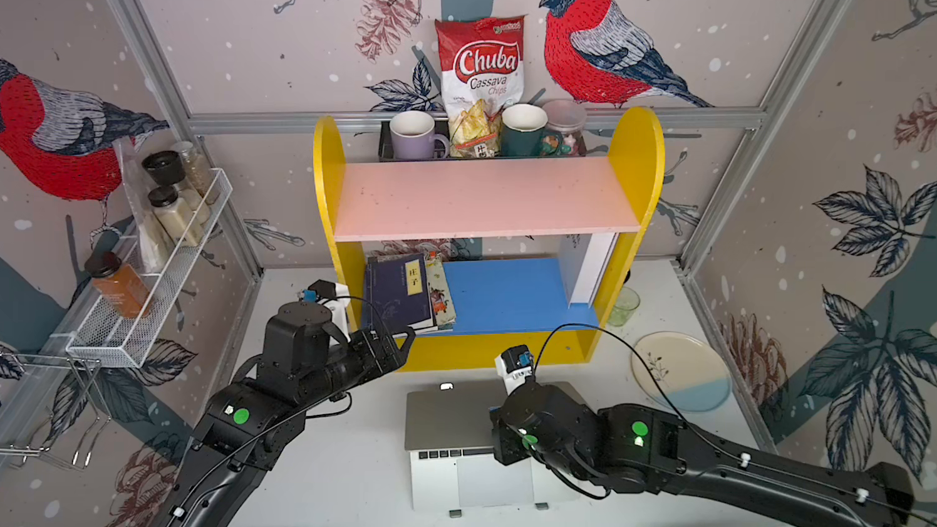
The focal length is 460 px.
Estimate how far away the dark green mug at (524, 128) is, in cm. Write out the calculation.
Edge pixels: (524, 101), (524, 156)
Physical span ≈ 10.5 cm
Apparent span = 156 − 101 = 55 px
Depth = focal length × physical span ÷ apparent span = 460 × 10.5 ÷ 55 = 87.8 cm
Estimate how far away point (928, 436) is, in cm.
65.8
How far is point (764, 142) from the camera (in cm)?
96.5
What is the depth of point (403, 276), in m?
0.97
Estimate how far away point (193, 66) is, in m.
0.89
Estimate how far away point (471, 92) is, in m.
0.81
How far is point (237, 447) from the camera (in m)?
0.43
